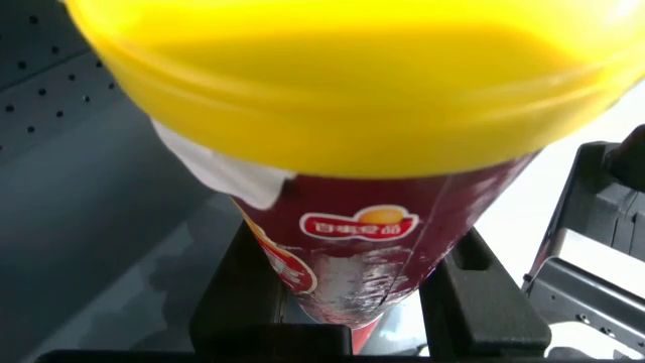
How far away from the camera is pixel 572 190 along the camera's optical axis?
45.3 cm

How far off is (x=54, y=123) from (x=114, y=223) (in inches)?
4.40

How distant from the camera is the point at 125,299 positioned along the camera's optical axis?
0.723ft

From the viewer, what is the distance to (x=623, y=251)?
38.4 cm

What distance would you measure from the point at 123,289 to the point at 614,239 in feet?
1.70

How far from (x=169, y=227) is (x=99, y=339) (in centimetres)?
8.4

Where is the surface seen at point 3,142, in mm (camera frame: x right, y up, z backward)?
(-253, 34, -256)

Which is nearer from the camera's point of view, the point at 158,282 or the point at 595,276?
the point at 158,282

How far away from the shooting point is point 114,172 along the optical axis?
0.890 feet

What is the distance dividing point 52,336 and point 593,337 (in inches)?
18.95

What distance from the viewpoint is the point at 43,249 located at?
0.23m

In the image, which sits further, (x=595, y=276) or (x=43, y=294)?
(x=595, y=276)

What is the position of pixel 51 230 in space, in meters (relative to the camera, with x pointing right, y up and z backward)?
(-0.200, -0.033, -0.239)

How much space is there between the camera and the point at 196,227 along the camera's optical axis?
0.26 m

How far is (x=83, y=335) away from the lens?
0.674ft

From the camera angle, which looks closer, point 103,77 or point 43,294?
point 43,294

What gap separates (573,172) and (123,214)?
56.7 cm

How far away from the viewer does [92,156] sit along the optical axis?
0.28 m

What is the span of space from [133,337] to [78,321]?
0.04 meters

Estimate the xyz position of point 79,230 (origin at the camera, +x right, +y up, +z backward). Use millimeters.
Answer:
(-182, -34, -242)

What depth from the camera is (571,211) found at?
428mm
